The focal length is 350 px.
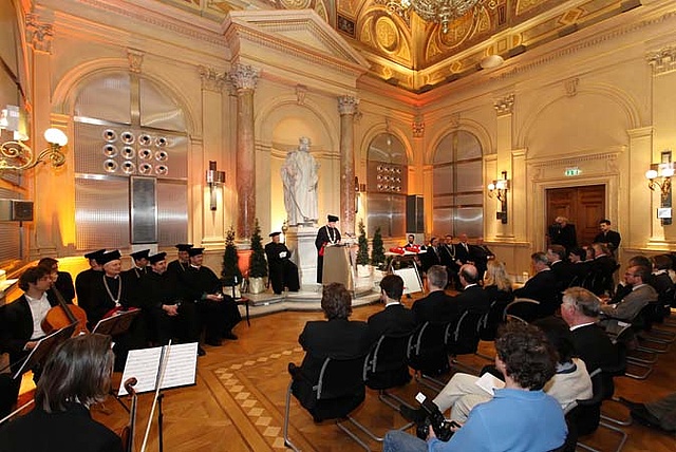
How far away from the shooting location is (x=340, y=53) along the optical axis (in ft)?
32.1

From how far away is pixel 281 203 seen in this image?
31.6 feet

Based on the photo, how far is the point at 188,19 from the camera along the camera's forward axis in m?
7.71

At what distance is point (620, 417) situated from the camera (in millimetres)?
3010

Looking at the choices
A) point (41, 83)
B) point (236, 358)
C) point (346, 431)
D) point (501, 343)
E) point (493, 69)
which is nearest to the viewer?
point (501, 343)

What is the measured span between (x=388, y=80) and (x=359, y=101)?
54.4 inches

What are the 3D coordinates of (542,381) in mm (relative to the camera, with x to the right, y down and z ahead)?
(850, 648, 1453)

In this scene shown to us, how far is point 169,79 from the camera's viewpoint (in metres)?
7.69

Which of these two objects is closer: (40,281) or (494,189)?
(40,281)

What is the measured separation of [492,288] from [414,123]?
9.93 m

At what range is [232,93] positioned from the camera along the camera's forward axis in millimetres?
8547

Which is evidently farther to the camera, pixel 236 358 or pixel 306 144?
pixel 306 144

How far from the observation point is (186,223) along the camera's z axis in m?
8.00

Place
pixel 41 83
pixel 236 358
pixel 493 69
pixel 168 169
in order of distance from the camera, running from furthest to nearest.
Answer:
1. pixel 493 69
2. pixel 168 169
3. pixel 41 83
4. pixel 236 358

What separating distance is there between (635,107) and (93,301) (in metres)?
10.8

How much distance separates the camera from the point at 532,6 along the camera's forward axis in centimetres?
950

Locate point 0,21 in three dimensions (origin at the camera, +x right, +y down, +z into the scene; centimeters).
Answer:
(-419, -254, 434)

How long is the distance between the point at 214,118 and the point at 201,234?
2796 mm

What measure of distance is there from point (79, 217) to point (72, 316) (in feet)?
15.3

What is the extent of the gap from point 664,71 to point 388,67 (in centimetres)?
723

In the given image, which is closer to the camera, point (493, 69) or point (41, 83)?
point (41, 83)

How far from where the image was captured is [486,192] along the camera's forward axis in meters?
10.7

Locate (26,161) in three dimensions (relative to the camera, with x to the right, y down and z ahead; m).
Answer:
(-4.40, -0.92, 4.94)
